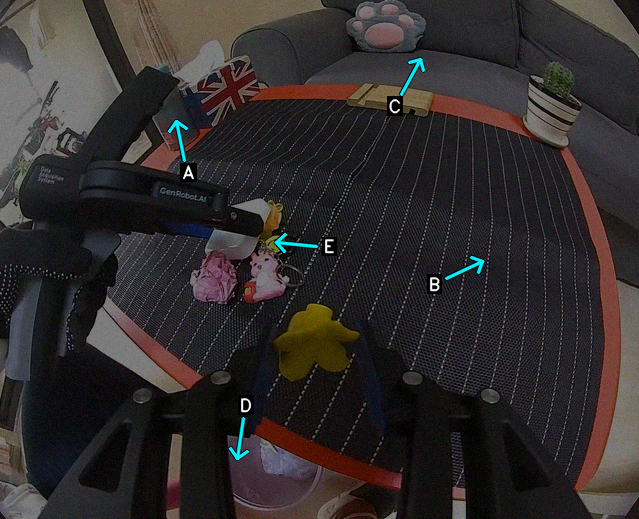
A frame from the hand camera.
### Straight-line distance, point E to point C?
approx. 0.819 meters

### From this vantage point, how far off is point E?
approx. 0.223 meters

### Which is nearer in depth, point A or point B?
point B

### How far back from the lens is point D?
approx. 0.426 meters

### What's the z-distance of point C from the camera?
approx. 0.622 meters

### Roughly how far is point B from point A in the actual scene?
approx. 0.484 meters

